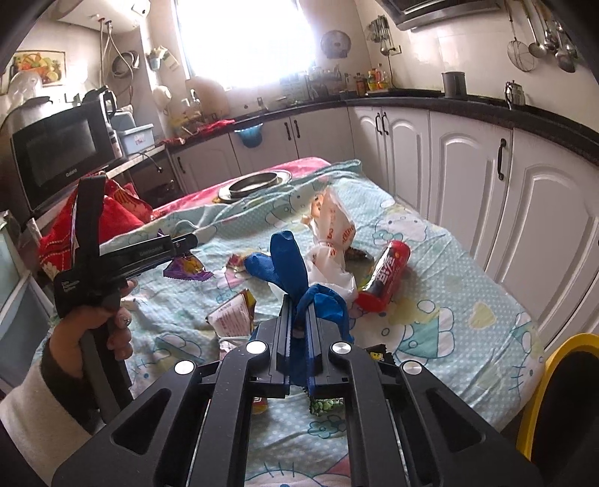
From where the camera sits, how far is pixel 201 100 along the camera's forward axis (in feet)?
5.150

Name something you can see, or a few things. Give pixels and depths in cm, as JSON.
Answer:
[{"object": "cartoon-print sheet", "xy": [468, 285], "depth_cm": 20.6}, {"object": "red can", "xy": [386, 277], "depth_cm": 22.0}, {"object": "blue plastic bag", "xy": [290, 262], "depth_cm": 11.8}]

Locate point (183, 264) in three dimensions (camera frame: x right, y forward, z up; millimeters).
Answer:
(-133, 244, -21)

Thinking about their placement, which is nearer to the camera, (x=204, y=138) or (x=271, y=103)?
(x=204, y=138)

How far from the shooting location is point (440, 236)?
11.01 inches

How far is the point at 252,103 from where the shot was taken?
67.33 inches

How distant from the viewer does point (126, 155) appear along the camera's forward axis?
881 millimetres

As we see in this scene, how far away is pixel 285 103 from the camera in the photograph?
164.4 centimetres

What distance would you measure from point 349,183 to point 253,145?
3.657 ft

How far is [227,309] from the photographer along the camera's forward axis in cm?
21.2

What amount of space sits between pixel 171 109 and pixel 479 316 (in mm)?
2228

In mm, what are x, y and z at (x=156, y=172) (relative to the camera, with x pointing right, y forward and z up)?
(-986, 1332, 516)

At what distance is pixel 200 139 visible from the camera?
1.315 meters

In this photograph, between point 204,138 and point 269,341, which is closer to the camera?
point 269,341

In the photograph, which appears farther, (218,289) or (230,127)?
(230,127)

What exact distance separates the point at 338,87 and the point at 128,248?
2101mm

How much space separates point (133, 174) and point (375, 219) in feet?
5.549

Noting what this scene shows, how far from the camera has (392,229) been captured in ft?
1.038
